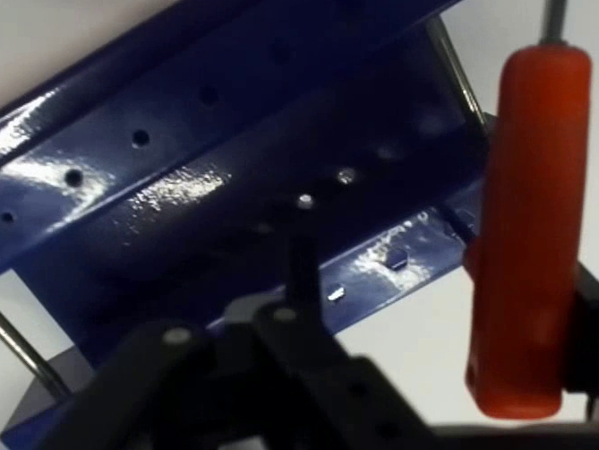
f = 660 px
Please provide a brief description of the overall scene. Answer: A glossy dark blue rack or tray with rows of holes extends diagonally across the view, with metal rods near its ends. A tool with a red-orange handle and a metal shaft is on the right. Dark, blurred gripper parts occupy the lower part of the image.
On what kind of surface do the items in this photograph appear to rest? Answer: The items appear to be on or above a plain, pale surface.
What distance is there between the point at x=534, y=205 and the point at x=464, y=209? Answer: About 9.0 cm.
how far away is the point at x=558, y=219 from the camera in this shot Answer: The depth is 13.7 cm.
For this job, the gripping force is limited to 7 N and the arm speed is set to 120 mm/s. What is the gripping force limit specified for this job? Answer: 7 N
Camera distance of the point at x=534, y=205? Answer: The depth is 13.8 cm.
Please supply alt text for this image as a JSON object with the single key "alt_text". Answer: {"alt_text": "Wrist-camera view of a glossy blue perforated rack, with a red-handled tool on the right and dark gripper parts in the foreground."}
